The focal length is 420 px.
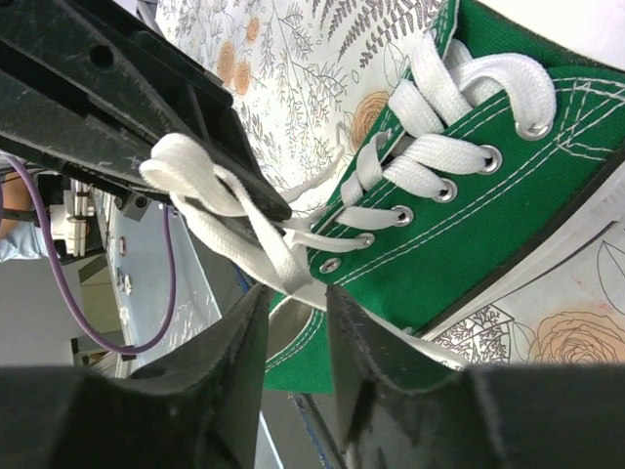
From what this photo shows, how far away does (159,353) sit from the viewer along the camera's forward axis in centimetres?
60.4

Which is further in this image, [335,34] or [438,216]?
[335,34]

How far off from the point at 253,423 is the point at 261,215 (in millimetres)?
62

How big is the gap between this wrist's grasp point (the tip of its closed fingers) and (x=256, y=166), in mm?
55

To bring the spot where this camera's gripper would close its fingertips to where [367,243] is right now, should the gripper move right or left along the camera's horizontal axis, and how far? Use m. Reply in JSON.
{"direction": "right", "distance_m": 0.027}

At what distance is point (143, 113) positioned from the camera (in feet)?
0.450

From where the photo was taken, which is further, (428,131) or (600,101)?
(428,131)

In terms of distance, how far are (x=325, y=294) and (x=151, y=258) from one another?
20.84 inches

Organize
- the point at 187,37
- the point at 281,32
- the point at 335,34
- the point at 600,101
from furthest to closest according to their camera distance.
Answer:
the point at 187,37, the point at 281,32, the point at 335,34, the point at 600,101

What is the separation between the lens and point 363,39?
0.238m

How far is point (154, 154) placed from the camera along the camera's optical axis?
121mm

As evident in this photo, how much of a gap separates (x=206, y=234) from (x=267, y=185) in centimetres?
3.0

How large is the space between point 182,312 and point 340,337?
0.446 m

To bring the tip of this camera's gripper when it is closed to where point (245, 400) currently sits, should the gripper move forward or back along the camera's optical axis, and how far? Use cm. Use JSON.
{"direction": "back", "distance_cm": 5.9}

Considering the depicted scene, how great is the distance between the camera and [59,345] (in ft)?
7.236

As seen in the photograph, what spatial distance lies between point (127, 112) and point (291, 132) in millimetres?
174

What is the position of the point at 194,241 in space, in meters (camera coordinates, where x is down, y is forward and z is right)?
(0.008, 0.465, -0.131)

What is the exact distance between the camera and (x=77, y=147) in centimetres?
14.0

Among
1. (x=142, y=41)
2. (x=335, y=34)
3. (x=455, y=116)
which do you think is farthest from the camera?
(x=335, y=34)

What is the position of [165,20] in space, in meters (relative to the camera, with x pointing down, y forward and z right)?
(-0.275, 0.535, -0.189)

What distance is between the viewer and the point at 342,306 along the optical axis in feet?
0.382

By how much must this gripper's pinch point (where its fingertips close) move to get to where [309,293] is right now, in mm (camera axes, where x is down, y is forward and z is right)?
(1, 1, 4)

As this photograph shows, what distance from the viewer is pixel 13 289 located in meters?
2.149

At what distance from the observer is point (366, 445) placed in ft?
0.202

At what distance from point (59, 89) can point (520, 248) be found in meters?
0.163

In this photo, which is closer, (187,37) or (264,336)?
(264,336)

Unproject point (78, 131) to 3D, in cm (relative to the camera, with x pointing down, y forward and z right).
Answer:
(-3.5, 13.9, -7.9)
